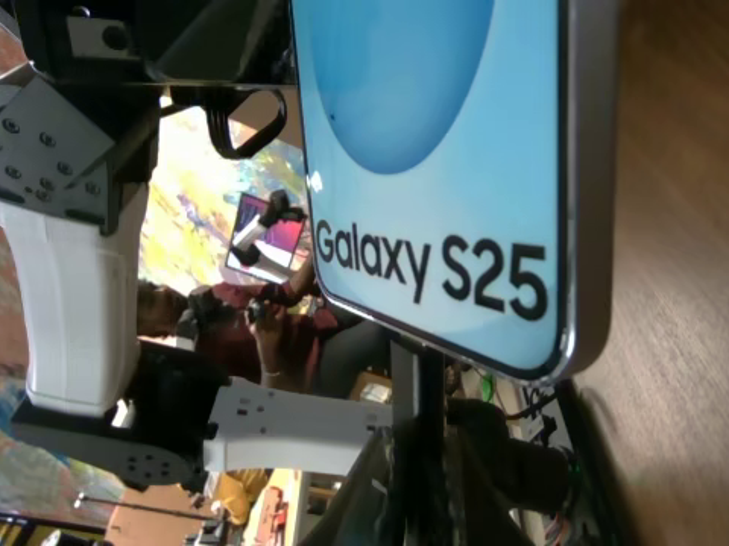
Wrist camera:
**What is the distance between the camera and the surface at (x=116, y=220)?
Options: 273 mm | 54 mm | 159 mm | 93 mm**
273 mm

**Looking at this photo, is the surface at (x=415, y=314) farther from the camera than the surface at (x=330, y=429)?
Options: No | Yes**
No

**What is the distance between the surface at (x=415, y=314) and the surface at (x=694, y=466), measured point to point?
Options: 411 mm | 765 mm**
411 mm

